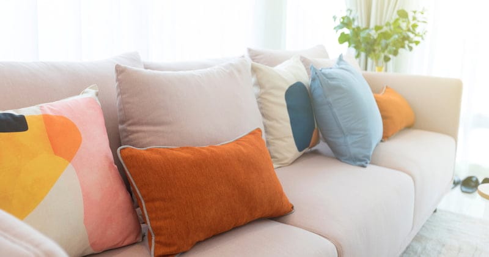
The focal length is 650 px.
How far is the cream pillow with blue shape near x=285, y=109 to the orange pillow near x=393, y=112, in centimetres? 77.7 centimetres
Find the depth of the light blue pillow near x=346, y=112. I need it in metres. Roughly 2.823 metres.
